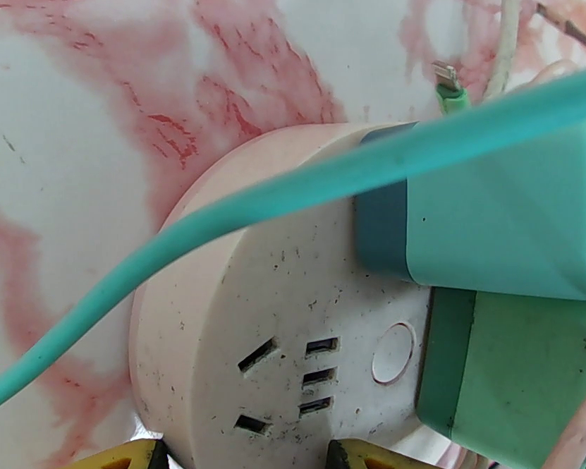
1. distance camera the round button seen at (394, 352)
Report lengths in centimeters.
The camera is 10.0 centimeters from the round button seen at (394, 352).
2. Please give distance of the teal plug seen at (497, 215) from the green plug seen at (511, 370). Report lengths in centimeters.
roughly 3.5 centimeters
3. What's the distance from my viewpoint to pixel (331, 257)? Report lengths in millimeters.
About 86 millimeters from the camera.
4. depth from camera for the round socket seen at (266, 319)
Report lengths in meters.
It's roughly 0.080 meters from the lens.
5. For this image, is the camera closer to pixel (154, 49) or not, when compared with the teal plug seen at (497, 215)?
No.
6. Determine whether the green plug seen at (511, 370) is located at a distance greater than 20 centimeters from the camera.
No.
